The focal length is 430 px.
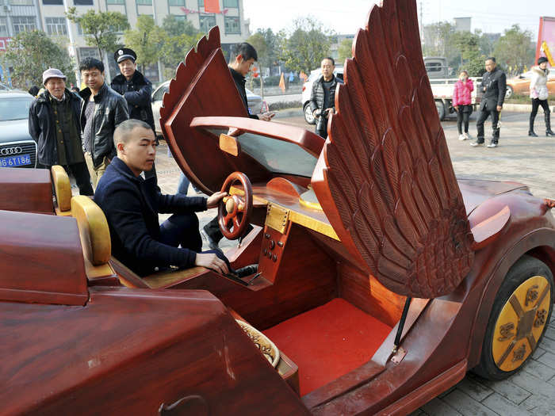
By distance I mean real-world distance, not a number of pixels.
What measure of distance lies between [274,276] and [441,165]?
123cm

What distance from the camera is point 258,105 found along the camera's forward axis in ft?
35.8

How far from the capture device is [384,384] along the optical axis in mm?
1740

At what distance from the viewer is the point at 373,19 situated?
1.21 m

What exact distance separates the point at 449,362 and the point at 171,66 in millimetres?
44698

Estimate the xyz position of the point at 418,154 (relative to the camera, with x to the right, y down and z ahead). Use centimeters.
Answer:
(48, -18, 147)

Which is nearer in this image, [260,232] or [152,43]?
[260,232]

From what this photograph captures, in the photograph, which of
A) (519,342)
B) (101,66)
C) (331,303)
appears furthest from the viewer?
(101,66)

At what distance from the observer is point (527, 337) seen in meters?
2.21

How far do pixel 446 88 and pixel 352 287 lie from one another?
11.6 meters

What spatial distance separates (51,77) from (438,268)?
14.8 feet

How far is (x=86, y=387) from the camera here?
39.5 inches

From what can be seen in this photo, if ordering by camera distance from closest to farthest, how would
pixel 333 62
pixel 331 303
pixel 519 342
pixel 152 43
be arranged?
pixel 519 342 < pixel 331 303 < pixel 333 62 < pixel 152 43

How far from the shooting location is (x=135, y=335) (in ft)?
3.60

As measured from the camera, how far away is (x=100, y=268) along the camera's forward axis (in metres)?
1.39

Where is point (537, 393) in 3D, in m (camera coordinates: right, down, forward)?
(1.30, 0.93, 2.15)

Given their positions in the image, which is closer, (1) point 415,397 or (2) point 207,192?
(1) point 415,397

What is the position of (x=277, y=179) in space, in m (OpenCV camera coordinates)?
(0.00, -0.17, 2.61)

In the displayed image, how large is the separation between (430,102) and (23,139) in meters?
6.86

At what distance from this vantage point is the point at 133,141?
2113mm

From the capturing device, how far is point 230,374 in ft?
4.05

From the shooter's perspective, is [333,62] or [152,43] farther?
[152,43]

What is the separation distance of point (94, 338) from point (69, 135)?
441 cm
